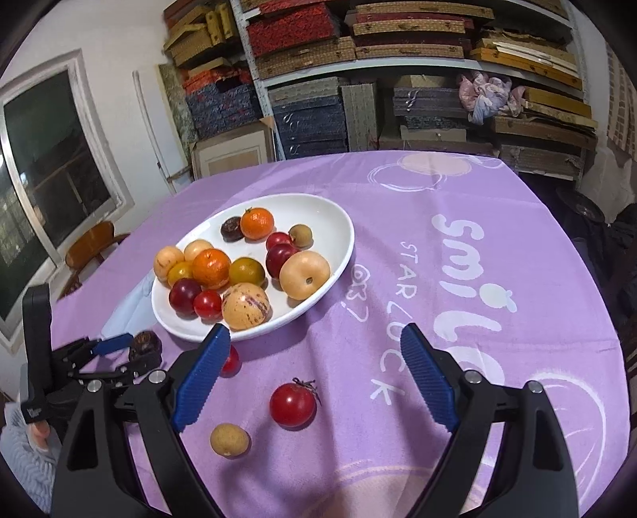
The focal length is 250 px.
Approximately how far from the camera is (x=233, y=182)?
60.5cm

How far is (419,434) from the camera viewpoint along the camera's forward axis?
4.98 inches

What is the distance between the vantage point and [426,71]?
0.86 metres

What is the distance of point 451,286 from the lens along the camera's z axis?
215 millimetres

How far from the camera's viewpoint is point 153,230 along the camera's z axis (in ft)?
1.68

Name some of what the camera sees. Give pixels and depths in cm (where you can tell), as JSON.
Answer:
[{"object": "wooden chair", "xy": [92, 247]}, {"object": "purple printed cloth", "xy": [458, 279], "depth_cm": 22.0}, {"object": "white oval bowl", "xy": [339, 223], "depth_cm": 28.7}, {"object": "red tomato", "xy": [293, 403], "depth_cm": 14.3}, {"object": "dark brown water chestnut", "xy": [145, 346]}, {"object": "small tan longan", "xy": [230, 439], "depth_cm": 13.1}]

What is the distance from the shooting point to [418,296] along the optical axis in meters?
0.21

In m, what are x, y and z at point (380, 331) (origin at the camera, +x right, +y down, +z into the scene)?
(0.056, 0.058, 0.197)

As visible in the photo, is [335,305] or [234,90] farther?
[234,90]

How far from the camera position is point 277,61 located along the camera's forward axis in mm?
951

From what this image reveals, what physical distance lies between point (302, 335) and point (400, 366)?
0.302ft

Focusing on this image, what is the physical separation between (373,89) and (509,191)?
1.00m

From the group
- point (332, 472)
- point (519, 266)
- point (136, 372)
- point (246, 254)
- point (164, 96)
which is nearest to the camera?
point (332, 472)

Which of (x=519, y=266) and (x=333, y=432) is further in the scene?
(x=519, y=266)

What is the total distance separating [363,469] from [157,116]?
1816mm

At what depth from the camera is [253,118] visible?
129.1 cm

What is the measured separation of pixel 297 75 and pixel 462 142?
3.013ft

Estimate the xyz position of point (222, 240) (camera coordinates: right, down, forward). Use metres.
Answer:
(-0.140, -0.034, 0.354)
